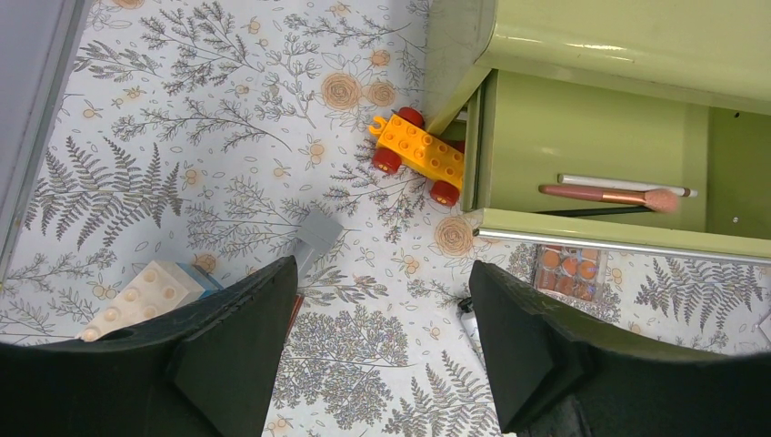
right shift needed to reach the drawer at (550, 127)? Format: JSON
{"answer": true}
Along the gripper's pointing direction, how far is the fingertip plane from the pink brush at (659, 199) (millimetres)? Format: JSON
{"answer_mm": 142}
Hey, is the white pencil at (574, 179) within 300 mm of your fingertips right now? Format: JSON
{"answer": true}
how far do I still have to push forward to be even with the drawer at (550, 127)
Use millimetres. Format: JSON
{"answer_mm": 189}
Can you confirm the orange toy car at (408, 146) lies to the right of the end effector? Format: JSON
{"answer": true}
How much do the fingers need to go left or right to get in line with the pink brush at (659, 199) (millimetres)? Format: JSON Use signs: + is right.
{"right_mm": 230}
